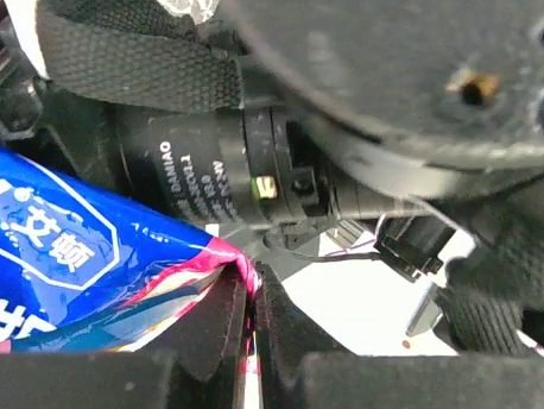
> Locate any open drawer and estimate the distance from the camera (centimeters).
The camera can't see the open drawer from here.
> I need to know if the bag seen at (x=29, y=245) is closer than 4.4 centimeters to the camera.
no
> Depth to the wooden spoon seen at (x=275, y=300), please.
The camera can't see the wooden spoon from here.
